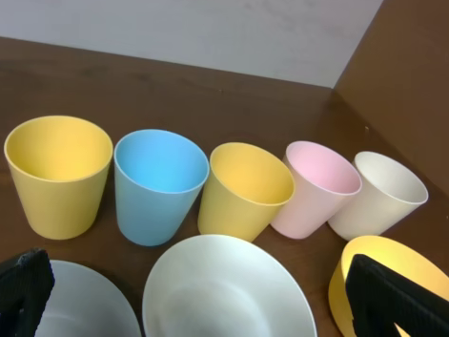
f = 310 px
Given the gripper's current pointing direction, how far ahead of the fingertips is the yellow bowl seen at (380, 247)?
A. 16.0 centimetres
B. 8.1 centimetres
A. 16.0 centimetres

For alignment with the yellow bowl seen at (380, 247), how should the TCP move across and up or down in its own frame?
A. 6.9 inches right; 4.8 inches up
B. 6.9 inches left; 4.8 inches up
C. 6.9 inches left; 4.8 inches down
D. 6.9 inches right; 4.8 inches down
D. 6.9 inches right; 4.8 inches down

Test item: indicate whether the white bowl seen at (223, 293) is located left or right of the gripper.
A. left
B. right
B. right

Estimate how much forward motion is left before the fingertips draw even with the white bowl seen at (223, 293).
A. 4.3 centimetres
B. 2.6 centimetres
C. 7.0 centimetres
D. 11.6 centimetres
D. 11.6 centimetres

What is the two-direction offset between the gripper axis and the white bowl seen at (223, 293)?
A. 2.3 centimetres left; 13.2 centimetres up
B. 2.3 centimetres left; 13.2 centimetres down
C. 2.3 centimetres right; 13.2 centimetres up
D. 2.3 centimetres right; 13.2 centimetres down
D. 2.3 centimetres right; 13.2 centimetres down

